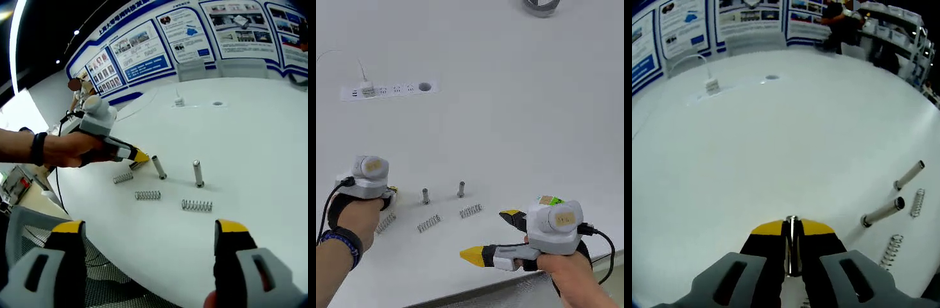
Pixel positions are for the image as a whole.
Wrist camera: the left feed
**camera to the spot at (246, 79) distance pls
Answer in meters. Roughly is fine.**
0.66

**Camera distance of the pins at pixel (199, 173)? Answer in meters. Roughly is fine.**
0.22

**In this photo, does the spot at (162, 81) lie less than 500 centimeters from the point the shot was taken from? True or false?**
true

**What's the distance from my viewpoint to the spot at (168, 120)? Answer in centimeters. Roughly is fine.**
50

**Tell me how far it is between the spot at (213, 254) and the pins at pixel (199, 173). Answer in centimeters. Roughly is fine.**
13

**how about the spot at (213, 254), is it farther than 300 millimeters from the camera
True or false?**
false

